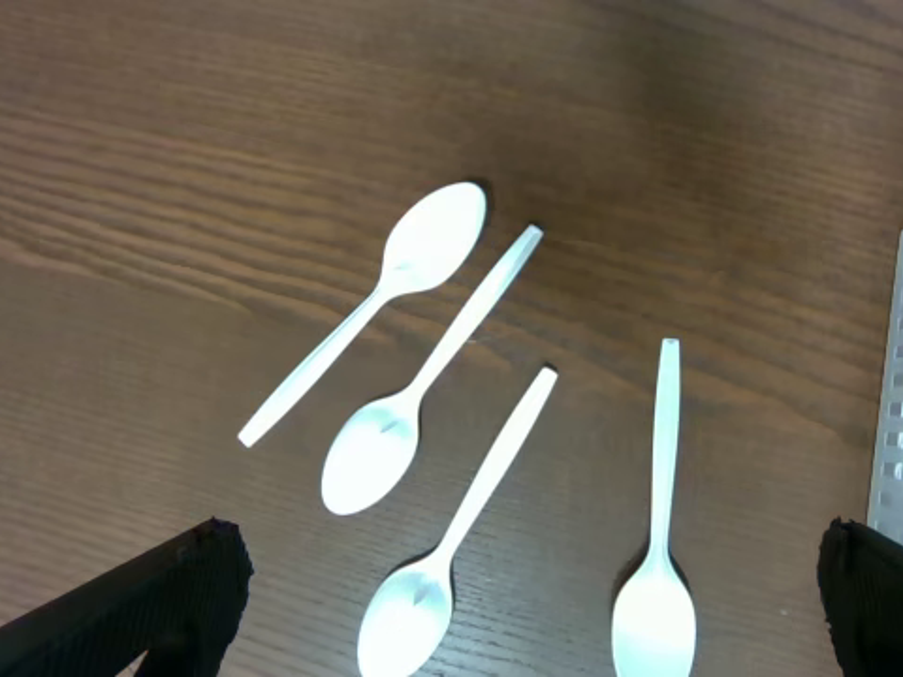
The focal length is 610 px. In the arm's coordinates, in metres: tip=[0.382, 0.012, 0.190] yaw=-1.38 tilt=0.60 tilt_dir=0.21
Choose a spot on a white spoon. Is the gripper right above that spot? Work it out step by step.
White spoon: at (373, 450)
Where the gripper would land: (527, 469)
Gap right in the picture ~ -0.075 m
Gap up in the picture ~ 0.007 m
Picture right, in the arm's axes = (cos(yaw), sin(yaw)) = (cos(-1.38), sin(-1.38)) = (0.190, -0.982)
Picture up, in the arm's axes = (-sin(yaw), cos(yaw)) = (0.982, 0.190)
Move = gap right * picture right + gap up * picture up = -0.075 * (0.190, -0.982) + 0.007 * (0.982, 0.190) = (-0.007, 0.075) m
Goal = tip + move = (0.382, 0.012) + (-0.007, 0.075) = (0.375, 0.087) m
Distance to move = sqrt((-0.007)**2 + 0.075**2) = 0.075 m
Lined up (within 0.02 m)? 0.075 >= 0.02, so no
